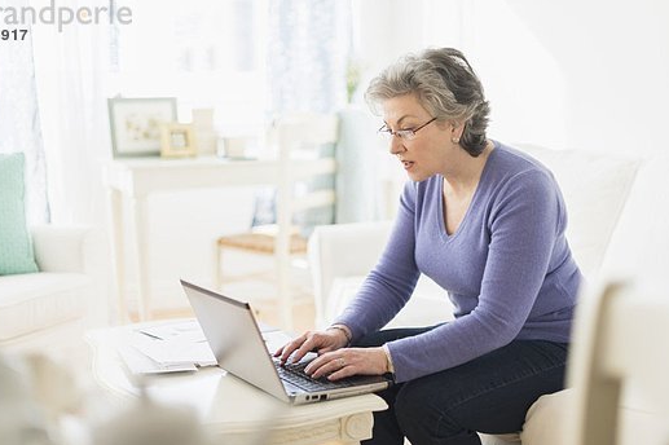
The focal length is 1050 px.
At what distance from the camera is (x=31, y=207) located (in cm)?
423

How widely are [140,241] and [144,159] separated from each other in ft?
1.04

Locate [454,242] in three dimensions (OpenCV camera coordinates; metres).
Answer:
(0.24, 0.04, 2.13)

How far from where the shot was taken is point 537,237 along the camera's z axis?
77.1 inches

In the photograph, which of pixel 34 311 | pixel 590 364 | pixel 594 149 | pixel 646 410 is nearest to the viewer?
pixel 590 364

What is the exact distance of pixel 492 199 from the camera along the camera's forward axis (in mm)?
2037

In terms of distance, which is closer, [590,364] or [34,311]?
[590,364]

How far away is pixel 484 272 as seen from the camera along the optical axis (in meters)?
2.03

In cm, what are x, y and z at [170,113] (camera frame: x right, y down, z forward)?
(-65, -43, 414)

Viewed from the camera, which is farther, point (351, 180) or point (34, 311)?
point (351, 180)

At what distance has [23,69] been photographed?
4.17 meters

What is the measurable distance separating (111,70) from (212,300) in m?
2.90

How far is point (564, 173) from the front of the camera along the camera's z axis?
261 cm

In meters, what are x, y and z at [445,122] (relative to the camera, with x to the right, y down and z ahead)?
(0.22, -0.20, 2.09)

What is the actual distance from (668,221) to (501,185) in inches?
20.5

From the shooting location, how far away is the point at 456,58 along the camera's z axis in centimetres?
213

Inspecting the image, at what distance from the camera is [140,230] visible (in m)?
3.80

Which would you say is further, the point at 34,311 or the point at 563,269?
the point at 34,311

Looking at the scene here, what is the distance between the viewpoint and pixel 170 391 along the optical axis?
1.86 meters

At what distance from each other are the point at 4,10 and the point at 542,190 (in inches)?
110

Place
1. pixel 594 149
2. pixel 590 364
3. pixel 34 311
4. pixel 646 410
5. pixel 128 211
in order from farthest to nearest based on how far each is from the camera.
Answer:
1. pixel 128 211
2. pixel 594 149
3. pixel 34 311
4. pixel 646 410
5. pixel 590 364

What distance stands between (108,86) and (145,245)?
3.19 ft

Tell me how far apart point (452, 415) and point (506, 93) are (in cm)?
246
